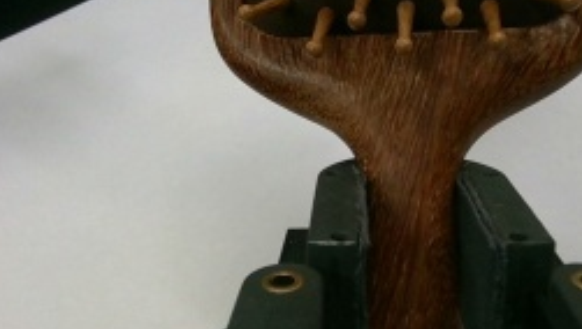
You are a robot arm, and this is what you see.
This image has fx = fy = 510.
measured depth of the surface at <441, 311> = 0.081 metres
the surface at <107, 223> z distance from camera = 0.279 metres
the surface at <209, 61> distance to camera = 0.388 metres
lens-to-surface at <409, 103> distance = 0.085 metres
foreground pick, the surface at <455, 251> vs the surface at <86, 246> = The surface at <455, 251>
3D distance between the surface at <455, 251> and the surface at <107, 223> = 0.231 metres
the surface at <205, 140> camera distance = 0.314 metres
